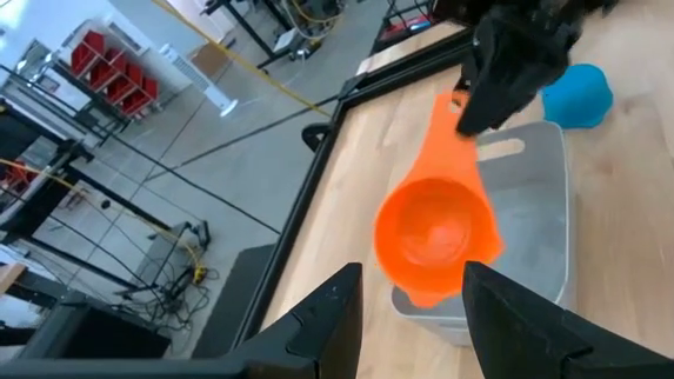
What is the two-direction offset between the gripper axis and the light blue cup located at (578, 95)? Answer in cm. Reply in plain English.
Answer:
The offset is 19.8 centimeters right and 3.8 centimeters up.
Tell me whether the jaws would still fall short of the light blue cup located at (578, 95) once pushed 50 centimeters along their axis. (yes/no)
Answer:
No
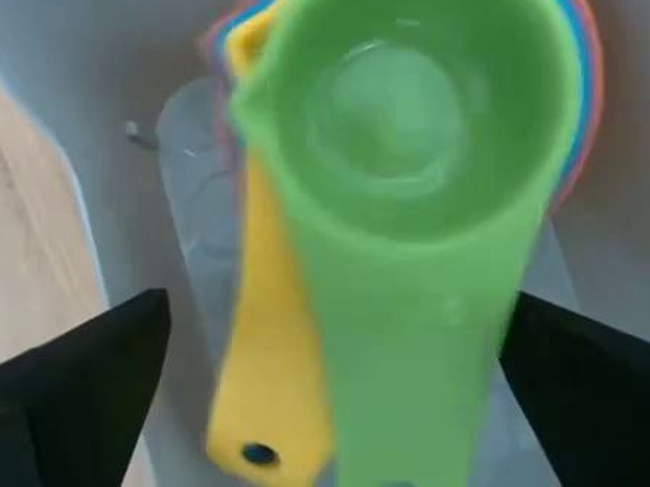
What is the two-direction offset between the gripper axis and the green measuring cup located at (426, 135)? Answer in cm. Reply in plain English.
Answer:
The offset is 1.8 centimeters right and 3.9 centimeters up.
